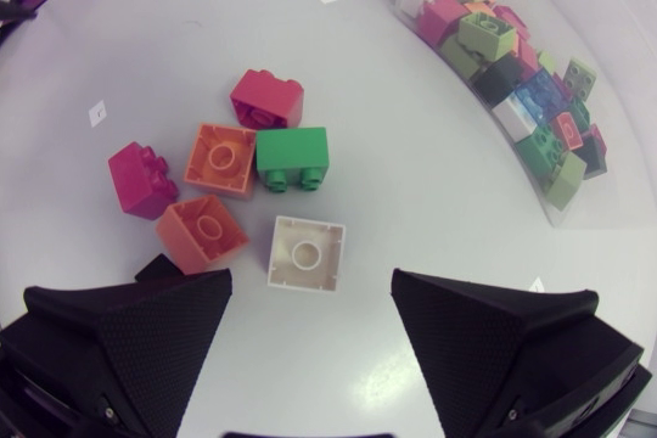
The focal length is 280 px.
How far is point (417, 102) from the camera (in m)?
0.17
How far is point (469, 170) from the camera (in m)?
0.16
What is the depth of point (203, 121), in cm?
15.1
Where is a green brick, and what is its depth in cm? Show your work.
Pixel: (292, 150)
Opposite edges: (257, 161), (328, 158)
Apparent span = √((328 - 257)² + (161 - 158)²) = 71 px
Real span ≈ 3.1 cm
Depth = focal length · real span / apparent span = 280 · 3.1 / 71 = 12.2 cm
